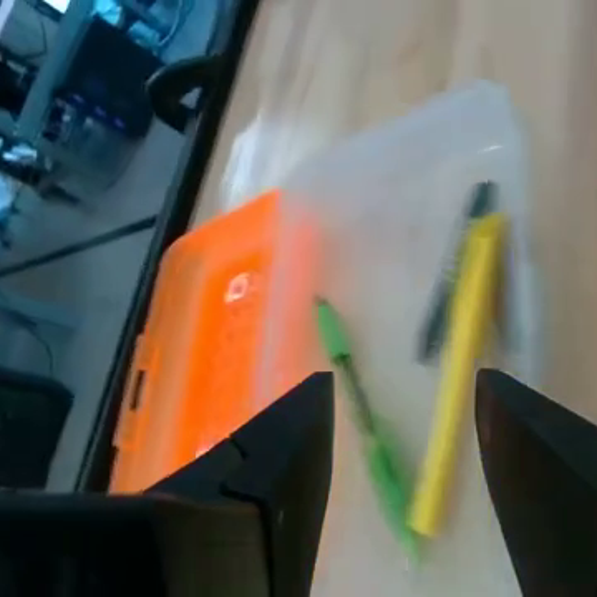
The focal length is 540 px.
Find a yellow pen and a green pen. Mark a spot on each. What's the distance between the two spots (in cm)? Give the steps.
Yellow pen: pixel (481, 256), depth ≈ 23.3 cm
Green pen: pixel (390, 480), depth ≈ 22.5 cm
Difference in the image plane ≈ 10.2 cm
Depth difference = 23.3 - 22.5 = 0.8 cm
Distance = √(difference in the image plane² + depth difference²) = √(10.2² + 0.8²) = 10.2 cm
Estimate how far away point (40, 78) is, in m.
2.827
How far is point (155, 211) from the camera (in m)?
2.626
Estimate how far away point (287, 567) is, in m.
0.068
